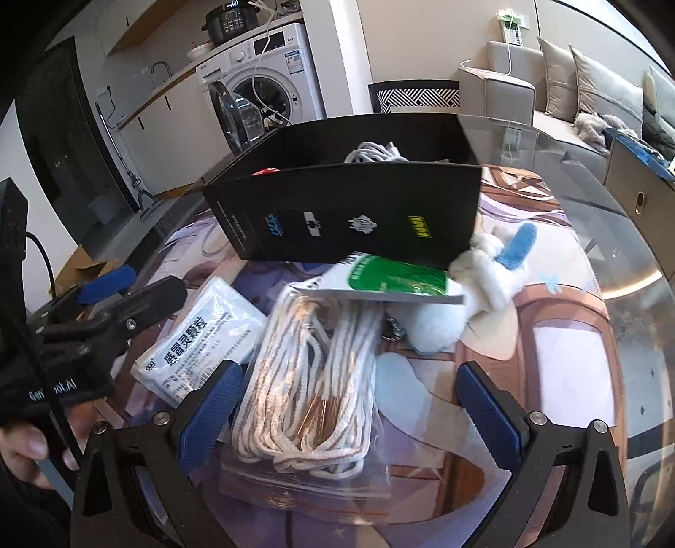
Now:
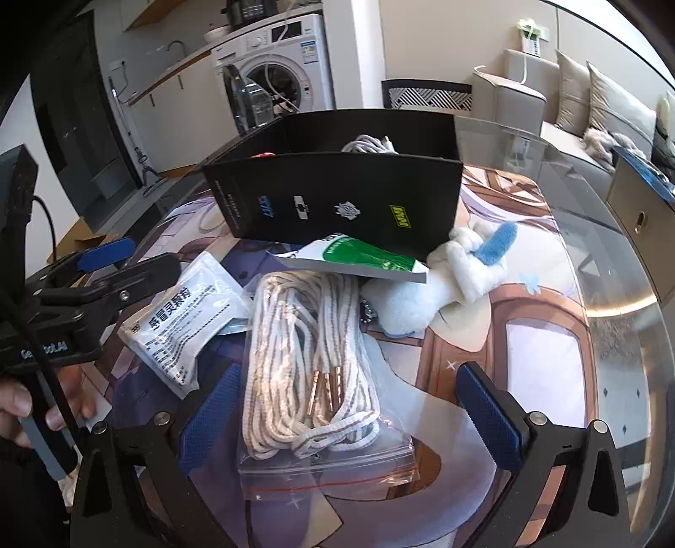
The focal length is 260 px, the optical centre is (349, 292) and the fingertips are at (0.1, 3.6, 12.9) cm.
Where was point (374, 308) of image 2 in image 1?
[402, 326]
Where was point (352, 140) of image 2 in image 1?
[355, 148]
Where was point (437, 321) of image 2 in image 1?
[466, 333]
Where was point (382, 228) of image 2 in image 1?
[401, 240]
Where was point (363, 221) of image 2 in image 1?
[379, 234]
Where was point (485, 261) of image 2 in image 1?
[508, 266]
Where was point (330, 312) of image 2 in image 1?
[345, 338]
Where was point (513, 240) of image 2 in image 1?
[534, 242]
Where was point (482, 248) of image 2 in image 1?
[504, 253]
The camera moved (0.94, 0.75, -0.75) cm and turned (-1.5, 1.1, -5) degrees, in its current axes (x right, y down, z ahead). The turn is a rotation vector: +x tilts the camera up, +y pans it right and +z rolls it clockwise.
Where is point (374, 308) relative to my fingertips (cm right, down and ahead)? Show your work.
Match in image 1: (402, 326)
Lens distortion: small
With the camera's turn undone = (402, 326) rotated by (1.5, -1.1, 5) degrees = (394, 323)
Parallax in x = 394 − 374 = 20 px
Pixels from centre = 394 − 349 = 45 px
Depth = (focal length × move right − pixels from centre × move ahead) / parallax = (260 × 0.94 − 45 × (-0.75)) / 20 = (244.4 − (-33.75)) / 20 = 278.15 / 20 = 13.9 cm
Right of the camera = (x − centre x) × depth / focal length = (374 − 349) × 13.9 / 260 = 1.3 cm
Down from the camera = (y − centre y) × depth / focal length = (308 − 292) × 13.9 / 260 = 0.9 cm
Offset = (right, down, depth) − fingertips = (1.3, 0.9, 13.9) − (0.1, 3.6, 12.9) = (1.2, -2.7, 1.0) cm
Between the fingers? no
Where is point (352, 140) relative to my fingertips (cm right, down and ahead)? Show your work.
Match in image 1: (355, 148)
Lens distortion: too large to triangulate
Depth ≈ 21.9 cm
Right of the camera ≈ 0.3 cm
Down from the camera ≈ -14.6 cm
Offset = (right, down, depth) − fingertips = (0.3, -14.6, 21.9) − (0.1, 3.6, 12.9) = (0.2, -18.2, 9.0) cm
Between the fingers? no
